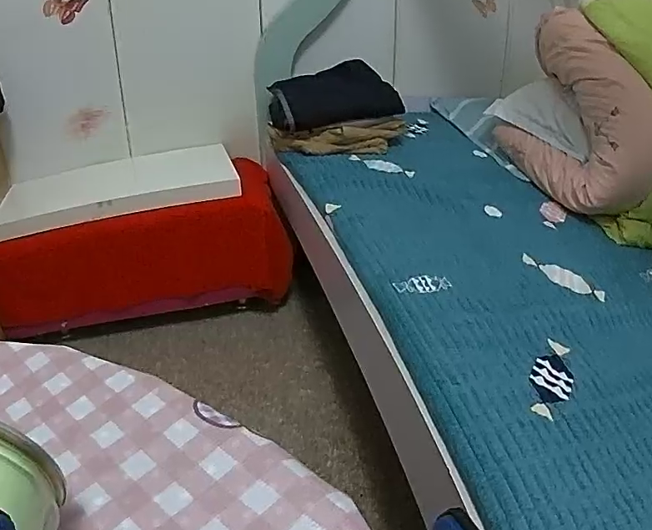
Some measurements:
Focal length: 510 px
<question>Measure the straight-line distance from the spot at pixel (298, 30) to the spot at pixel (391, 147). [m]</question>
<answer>Approximately 0.420 m.</answer>
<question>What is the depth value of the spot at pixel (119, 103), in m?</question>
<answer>The spot at pixel (119, 103) sits about 1.333 m away.</answer>
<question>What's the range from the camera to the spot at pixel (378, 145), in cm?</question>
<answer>The spot at pixel (378, 145) sits about 130.6 cm away.</answer>
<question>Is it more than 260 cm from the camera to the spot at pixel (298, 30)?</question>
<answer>no</answer>
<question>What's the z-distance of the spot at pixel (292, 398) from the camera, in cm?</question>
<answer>Somewhere near 114.7 cm.</answer>
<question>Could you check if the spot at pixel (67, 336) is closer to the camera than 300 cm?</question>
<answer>yes</answer>
